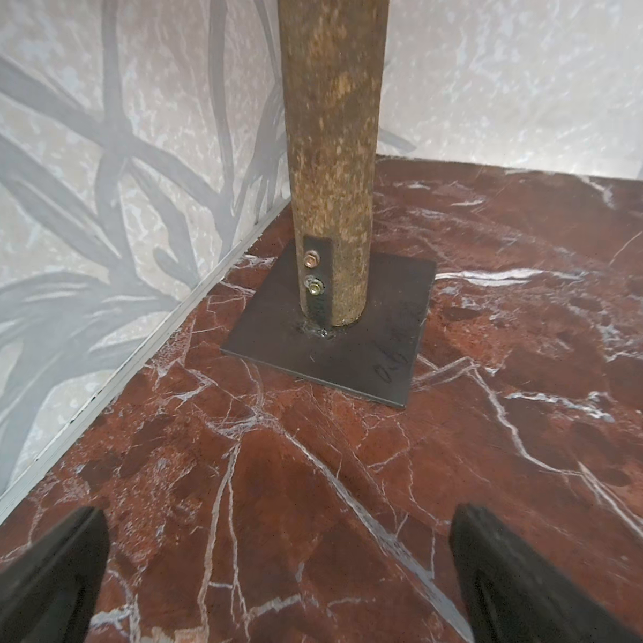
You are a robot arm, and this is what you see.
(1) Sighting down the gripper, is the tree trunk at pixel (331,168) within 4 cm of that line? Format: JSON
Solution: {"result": false}
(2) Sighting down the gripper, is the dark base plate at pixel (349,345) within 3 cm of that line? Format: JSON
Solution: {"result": false}
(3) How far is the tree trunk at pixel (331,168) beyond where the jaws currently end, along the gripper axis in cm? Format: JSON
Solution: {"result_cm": 14.6}
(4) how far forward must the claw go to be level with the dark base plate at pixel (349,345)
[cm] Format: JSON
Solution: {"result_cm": 17.0}
